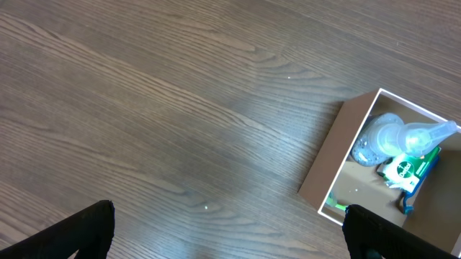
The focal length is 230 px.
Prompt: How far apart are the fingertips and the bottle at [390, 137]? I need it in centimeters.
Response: 25.6

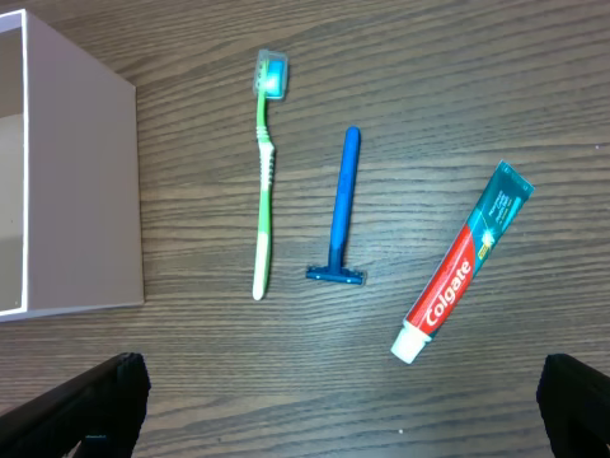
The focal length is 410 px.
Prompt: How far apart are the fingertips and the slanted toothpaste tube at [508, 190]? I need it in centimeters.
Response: 22.2

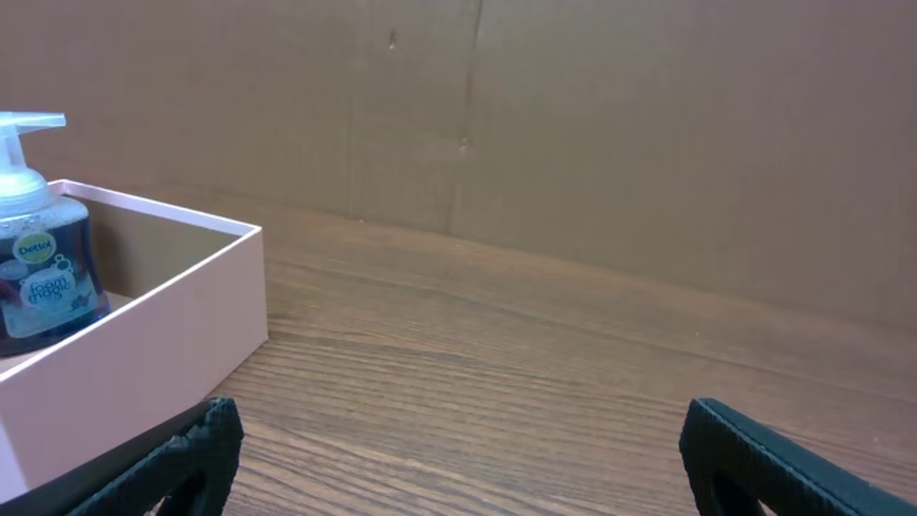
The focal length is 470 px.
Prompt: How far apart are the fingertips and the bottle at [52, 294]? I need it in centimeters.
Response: 38.1

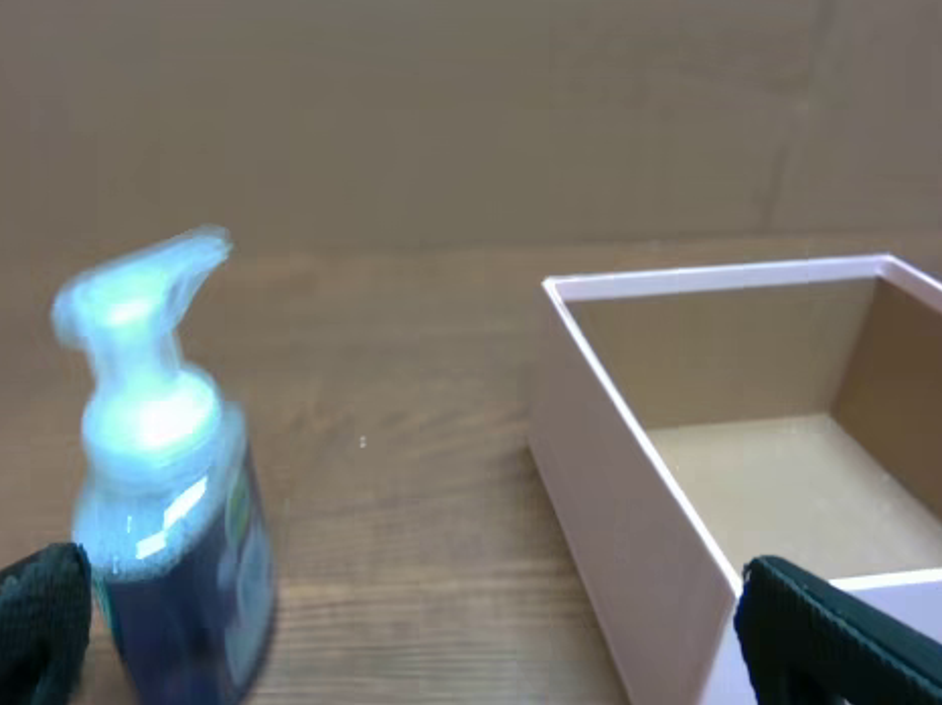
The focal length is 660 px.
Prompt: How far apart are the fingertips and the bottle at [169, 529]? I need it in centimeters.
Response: 12.7

